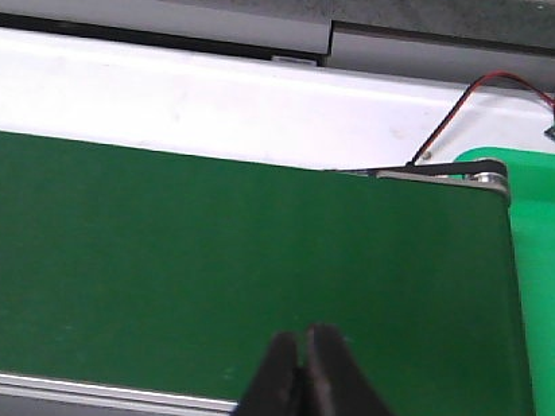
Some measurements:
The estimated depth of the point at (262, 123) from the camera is 51.2 centimetres.
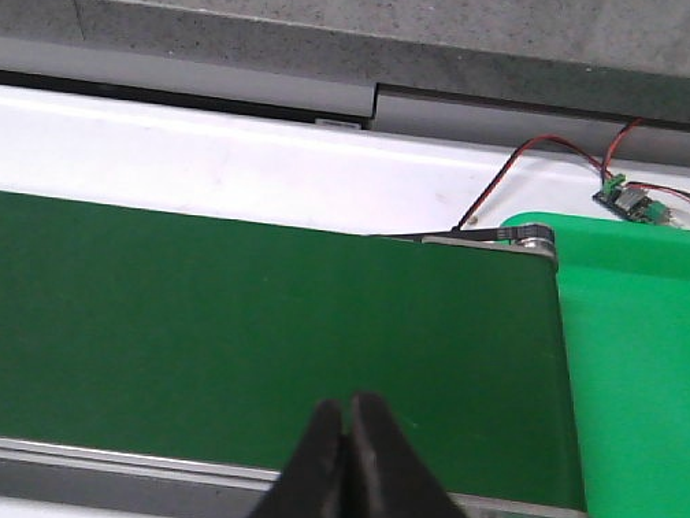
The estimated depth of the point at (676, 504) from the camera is 36.4 centimetres.
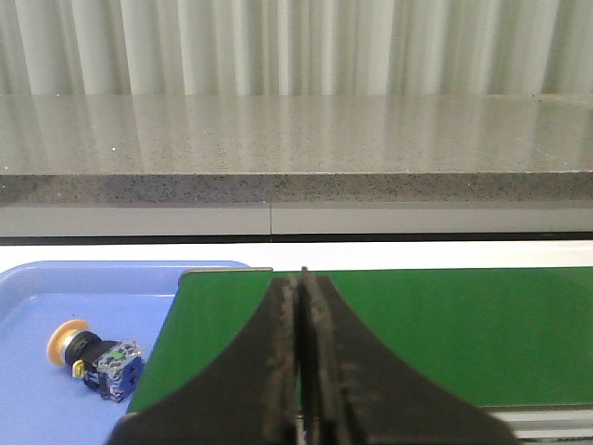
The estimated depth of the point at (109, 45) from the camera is 109.7 centimetres.
